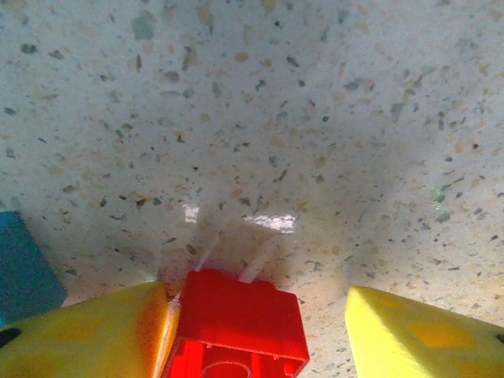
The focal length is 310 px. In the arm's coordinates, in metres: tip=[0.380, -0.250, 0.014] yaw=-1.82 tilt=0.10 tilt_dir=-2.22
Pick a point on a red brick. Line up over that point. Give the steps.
Red brick: pixel (240, 319)
Spot straight below the gripper: (256, 301)
Offset right in the image ≈ -0.005 m
Offset up in the image ≈ 0.007 m (as if seen from straight overhead; perspective puts the point's pixel below the landing spot)
Image right, in the arm's axes = (cos(yaw), sin(yaw)) = (cos(-1.82), sin(-1.82)) = (-0.247, -0.969)
Image up, in the arm's axes = (-sin(yaw), cos(yaw)) = (0.969, -0.247)
Move = offset right * image right + offset up * image up = -0.005 * (-0.247, -0.969) + 0.007 * (0.969, -0.247) = (0.008, 0.003) m
New position = tip + move = (0.380, -0.250) + (0.008, 0.003) = (0.388, -0.247) m
Length of the move = sqrt(0.008^2 + 0.003^2) = 0.009 m
Lined up before the move (within 0.02 m)? 0.009 < 0.02, so yes
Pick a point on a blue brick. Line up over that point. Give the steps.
Blue brick: pixel (24, 268)
Spot straight below the gripper: (256, 301)
Offset right in the image ≈ -0.058 m
Offset up in the image ≈ 0.022 m
Image right, in the arm's axes = (cos(yaw), sin(yaw)) = (cos(-1.82), sin(-1.82)) = (-0.247, -0.969)
Image up, in the arm's axes = (-sin(yaw), cos(yaw)) = (0.969, -0.247)
Move = offset right * image right + offset up * image up = -0.058 * (-0.247, -0.969) + 0.022 * (0.969, -0.247) = (0.036, 0.051) m
New position = tip + move = (0.380, -0.250) + (0.036, 0.051) = (0.416, -0.199) m
Length of the move = sqrt(0.036^2 + 0.051^2) = 0.062 m
Lined up before the move (within 0.02 m)? 0.062 >= 0.02, so no
